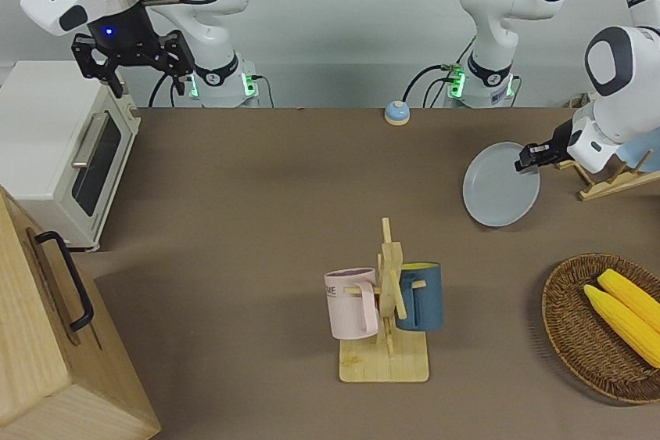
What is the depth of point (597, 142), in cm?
81.0
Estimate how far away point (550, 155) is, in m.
0.923
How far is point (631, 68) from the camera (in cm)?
73.9
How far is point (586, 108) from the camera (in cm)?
82.9
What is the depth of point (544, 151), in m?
0.909
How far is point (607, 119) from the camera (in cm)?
78.6
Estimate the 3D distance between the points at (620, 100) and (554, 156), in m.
0.183
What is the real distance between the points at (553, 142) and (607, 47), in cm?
19.2
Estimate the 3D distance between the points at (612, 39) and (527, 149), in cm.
24.0
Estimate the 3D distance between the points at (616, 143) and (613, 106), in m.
0.072
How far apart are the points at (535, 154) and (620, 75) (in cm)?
21.1
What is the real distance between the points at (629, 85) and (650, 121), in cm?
6.5
